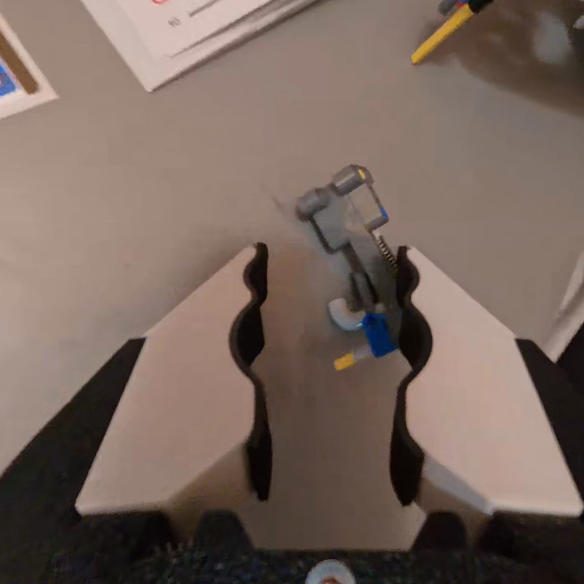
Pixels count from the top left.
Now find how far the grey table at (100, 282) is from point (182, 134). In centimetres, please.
The distance from point (182, 134) to the grey table at (100, 282) is 5.8 centimetres.
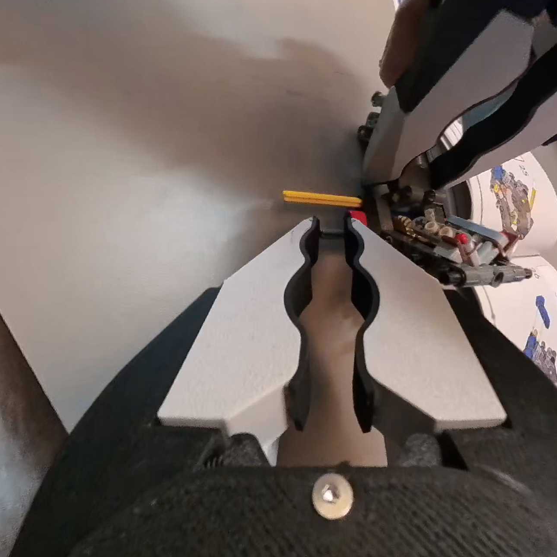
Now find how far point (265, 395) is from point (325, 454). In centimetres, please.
The distance from point (325, 454) to point (265, 395) is 8.7 centimetres.
